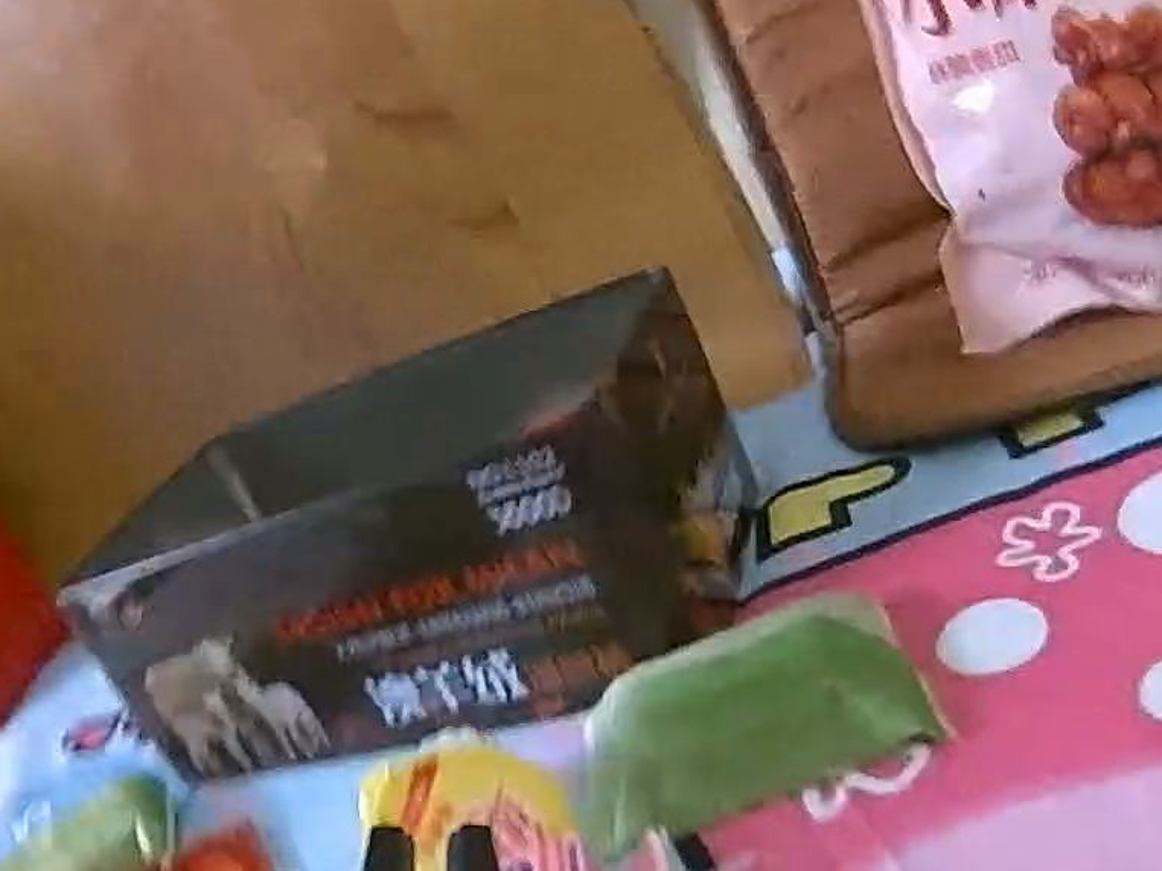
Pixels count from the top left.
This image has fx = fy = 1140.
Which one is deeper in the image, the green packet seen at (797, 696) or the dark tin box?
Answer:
The dark tin box.
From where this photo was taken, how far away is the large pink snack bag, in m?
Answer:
About 0.282 metres.
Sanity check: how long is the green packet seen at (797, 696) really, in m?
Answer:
About 0.082 metres.
